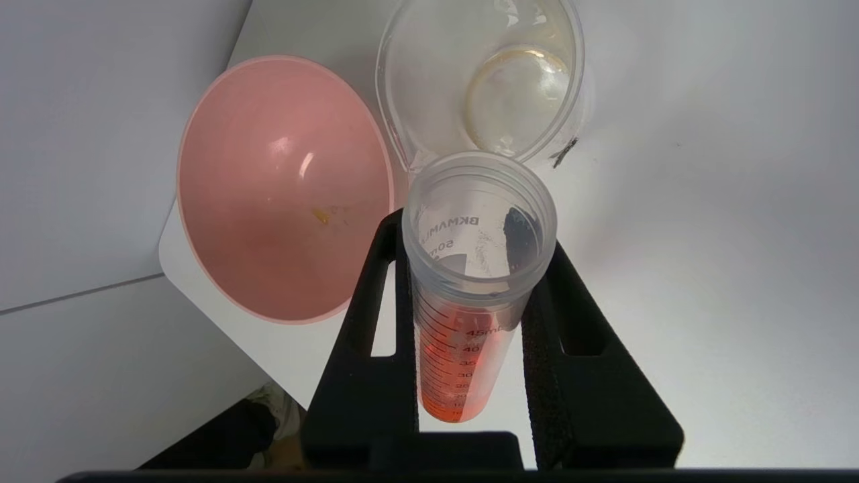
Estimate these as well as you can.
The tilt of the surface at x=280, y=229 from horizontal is 49 degrees.
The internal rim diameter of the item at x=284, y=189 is 13.4 cm.
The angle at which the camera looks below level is 67 degrees.
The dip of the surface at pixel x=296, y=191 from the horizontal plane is 29 degrees.
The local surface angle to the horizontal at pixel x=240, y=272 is 74 degrees.
